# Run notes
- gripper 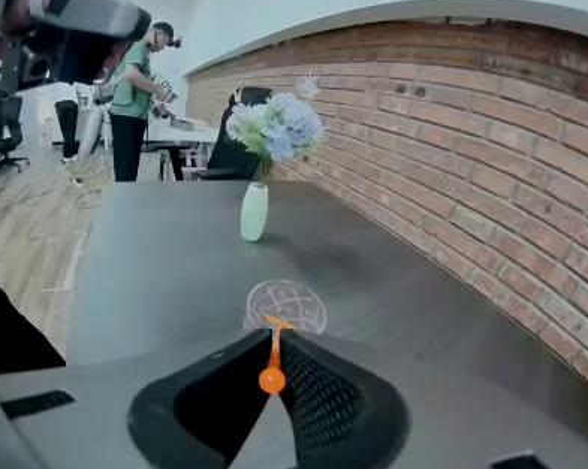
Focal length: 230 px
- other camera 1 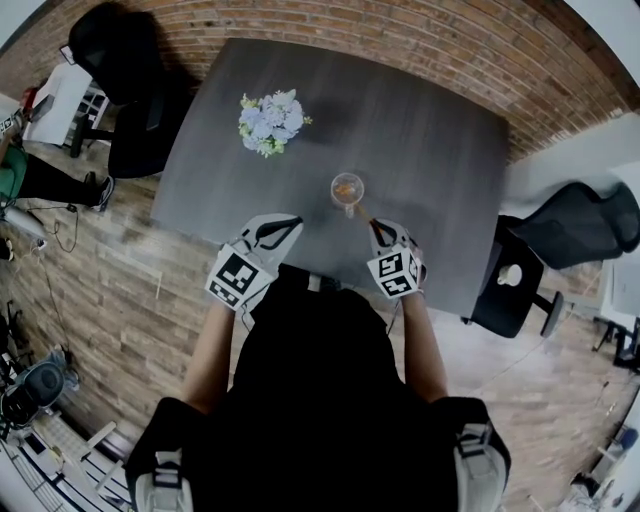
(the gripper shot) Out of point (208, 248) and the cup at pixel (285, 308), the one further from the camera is point (208, 248).
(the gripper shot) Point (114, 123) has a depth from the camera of 47.2 inches.
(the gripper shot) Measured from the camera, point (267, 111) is 12.5 inches away.
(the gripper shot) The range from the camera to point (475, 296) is 19.4 inches.
